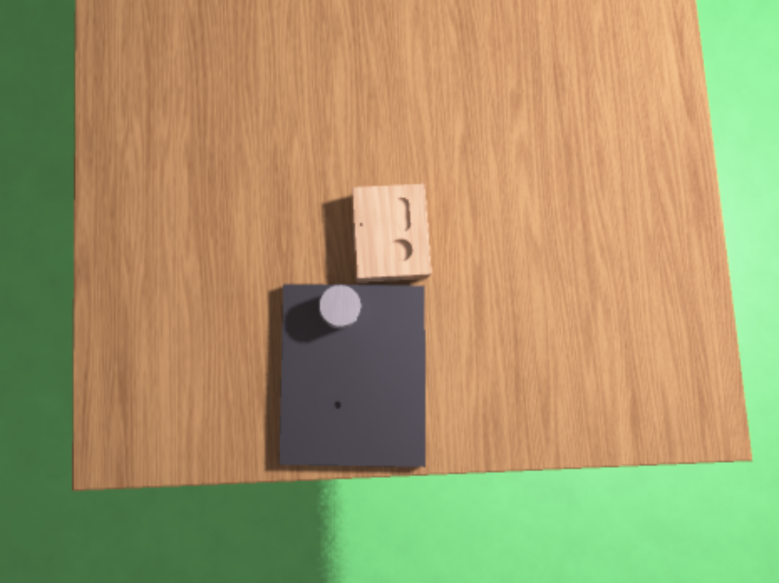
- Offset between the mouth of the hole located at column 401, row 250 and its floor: 0.007 m
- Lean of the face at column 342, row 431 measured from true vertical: 90°
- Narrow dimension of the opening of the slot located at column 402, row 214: 0.016 m
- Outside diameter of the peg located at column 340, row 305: 0.044 m
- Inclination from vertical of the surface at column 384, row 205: 90°
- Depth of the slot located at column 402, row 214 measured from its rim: 0.005 m
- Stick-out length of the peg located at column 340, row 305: 0.039 m
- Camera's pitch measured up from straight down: 9°
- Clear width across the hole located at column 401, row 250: 0.026 m
